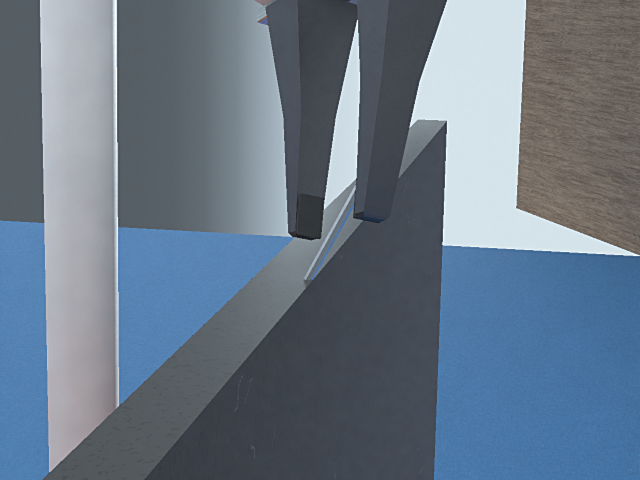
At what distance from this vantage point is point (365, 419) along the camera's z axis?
1.909 feet

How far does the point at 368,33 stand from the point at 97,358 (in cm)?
38.6

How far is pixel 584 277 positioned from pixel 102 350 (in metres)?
4.140

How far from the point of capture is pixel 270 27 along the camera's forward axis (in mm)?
474

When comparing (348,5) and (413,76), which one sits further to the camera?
(348,5)

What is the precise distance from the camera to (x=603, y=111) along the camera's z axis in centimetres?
532.3

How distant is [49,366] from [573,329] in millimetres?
3440

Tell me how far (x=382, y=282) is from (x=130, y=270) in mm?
4179

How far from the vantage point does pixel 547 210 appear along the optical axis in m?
5.805

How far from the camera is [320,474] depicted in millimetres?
474

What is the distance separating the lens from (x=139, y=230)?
213.95 inches

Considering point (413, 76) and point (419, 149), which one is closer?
point (413, 76)

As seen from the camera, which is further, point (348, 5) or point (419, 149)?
point (419, 149)

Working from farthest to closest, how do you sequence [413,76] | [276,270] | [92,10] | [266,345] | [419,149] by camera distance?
[419,149], [92,10], [276,270], [413,76], [266,345]

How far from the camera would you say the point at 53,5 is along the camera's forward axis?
701 millimetres

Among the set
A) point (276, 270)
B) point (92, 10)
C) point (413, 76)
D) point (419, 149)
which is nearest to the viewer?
point (413, 76)

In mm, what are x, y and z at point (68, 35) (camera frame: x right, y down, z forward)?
(-134, -109, 702)

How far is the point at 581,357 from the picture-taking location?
376.9cm

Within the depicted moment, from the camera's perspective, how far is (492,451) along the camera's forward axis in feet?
9.927

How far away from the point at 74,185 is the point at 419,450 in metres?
0.279

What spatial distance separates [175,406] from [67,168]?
427 millimetres

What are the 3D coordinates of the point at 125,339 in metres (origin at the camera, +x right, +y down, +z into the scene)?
(-0.570, 0.292, 3.868)

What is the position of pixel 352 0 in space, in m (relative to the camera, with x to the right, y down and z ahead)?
(0.012, -0.087, 0.480)
